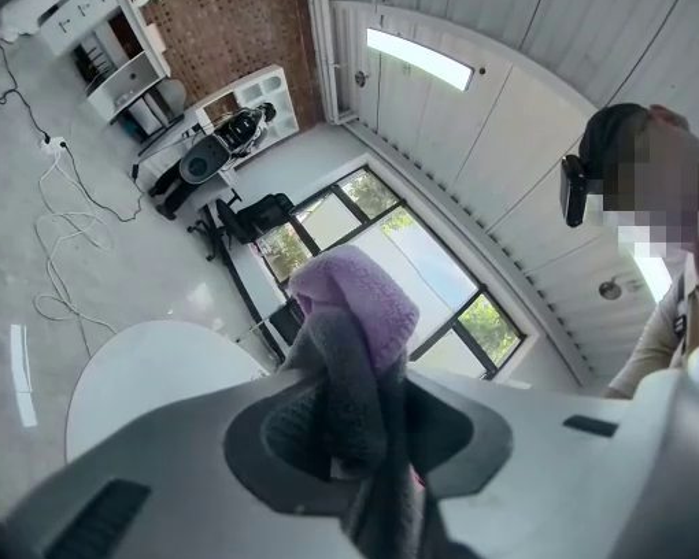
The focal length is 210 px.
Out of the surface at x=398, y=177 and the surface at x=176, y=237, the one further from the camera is the surface at x=398, y=177.
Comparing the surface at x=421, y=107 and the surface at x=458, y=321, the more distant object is the surface at x=458, y=321.
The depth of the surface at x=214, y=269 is 2.2m.
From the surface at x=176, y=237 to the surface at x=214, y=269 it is 0.6m.
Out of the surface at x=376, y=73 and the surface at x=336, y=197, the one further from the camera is the surface at x=336, y=197.
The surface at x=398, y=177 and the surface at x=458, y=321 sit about 2.2m from each other.
